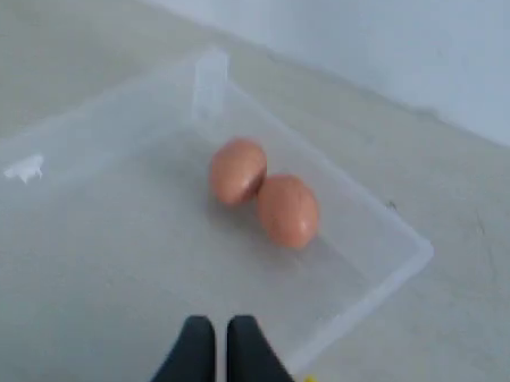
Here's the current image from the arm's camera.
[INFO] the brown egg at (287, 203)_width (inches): 1.6
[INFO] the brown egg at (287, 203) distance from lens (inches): 14.5
